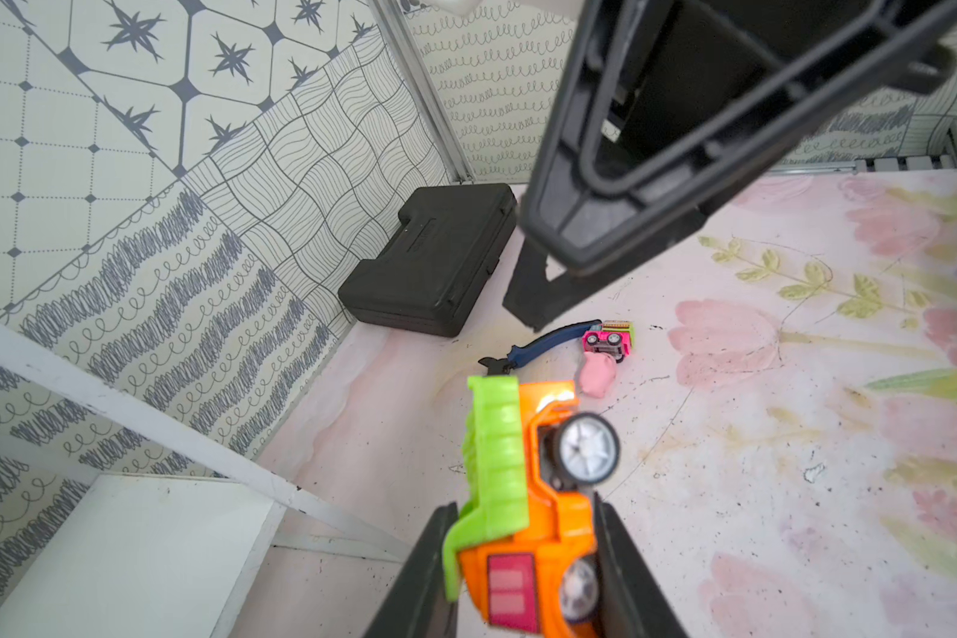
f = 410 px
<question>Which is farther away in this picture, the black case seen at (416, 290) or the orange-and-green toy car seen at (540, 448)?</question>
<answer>black case</answer>
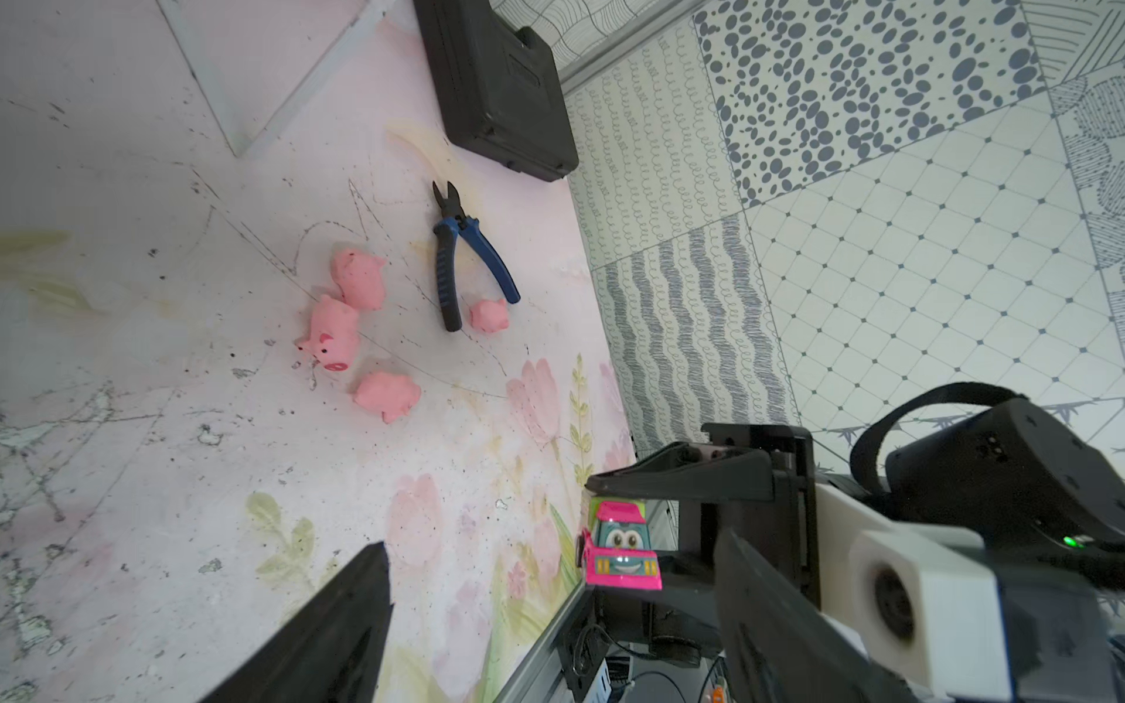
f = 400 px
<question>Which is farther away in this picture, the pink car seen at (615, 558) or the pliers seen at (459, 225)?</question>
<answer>pliers</answer>
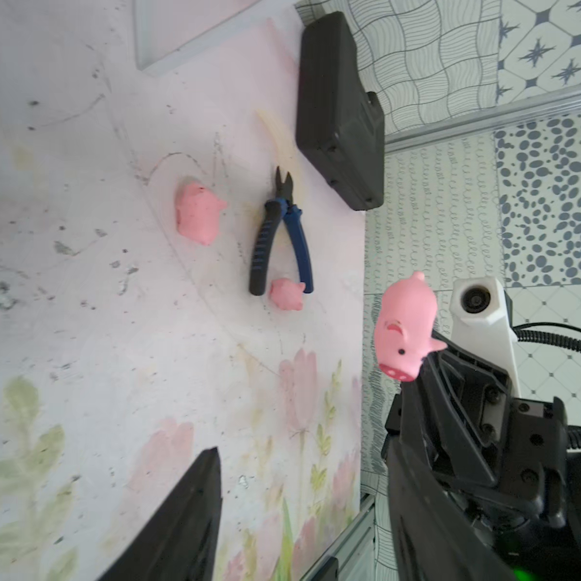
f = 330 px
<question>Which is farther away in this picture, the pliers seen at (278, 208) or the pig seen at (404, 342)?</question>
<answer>pliers</answer>
